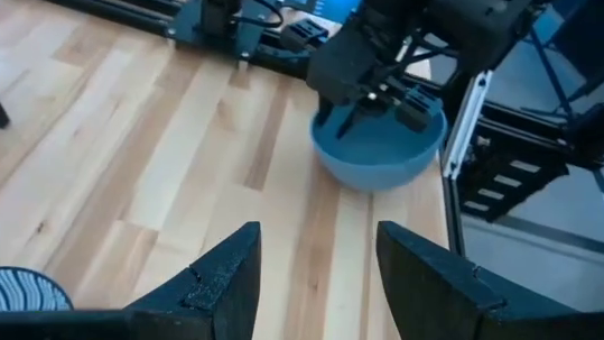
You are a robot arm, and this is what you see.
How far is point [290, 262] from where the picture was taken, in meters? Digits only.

0.370

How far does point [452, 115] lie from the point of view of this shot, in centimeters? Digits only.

55.1

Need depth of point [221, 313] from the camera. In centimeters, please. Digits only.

6.2

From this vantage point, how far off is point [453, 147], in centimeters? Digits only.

50.9

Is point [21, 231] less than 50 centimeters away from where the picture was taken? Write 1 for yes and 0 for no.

1

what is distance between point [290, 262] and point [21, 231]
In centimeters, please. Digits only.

25.3

